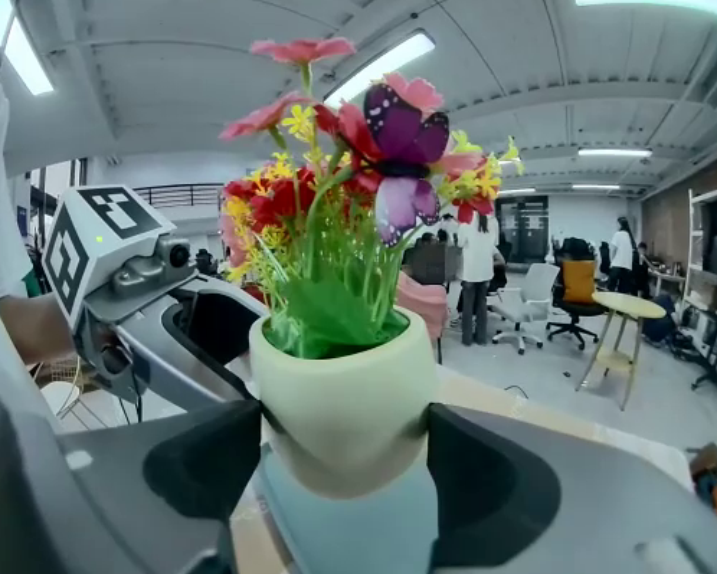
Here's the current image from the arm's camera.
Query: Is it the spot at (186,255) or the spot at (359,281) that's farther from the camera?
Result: spot at (186,255)
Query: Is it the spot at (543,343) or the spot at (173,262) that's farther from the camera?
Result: spot at (543,343)
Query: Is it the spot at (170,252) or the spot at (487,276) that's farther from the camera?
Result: spot at (487,276)
